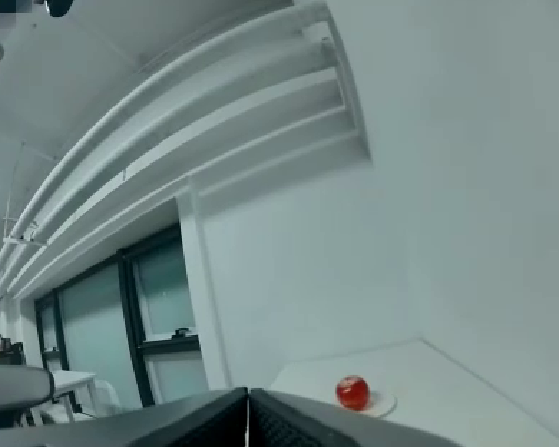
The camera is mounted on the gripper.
From the look of it, pixel x=171, y=132 is one hundred five centimetres from the camera.
The camera sees pixel x=298, y=250 at a depth of ninety-eight centimetres.
Relative to the camera, the apple at x=353, y=393 sits at a depth of thirty-eight centimetres.
Seen from the camera, pixel x=235, y=119 lies at a depth of one hundred fourteen centimetres.
The camera is separated from pixel x=380, y=264 by eighty-seven centimetres.
Along the camera's viewing axis, pixel x=134, y=166 is one hundred twenty-four centimetres out.
Measured from the camera, pixel x=187, y=252 is one hundred eight centimetres away.
The 3D distance between pixel x=187, y=252 and the apple at x=353, y=393 comes to one hundred centimetres.
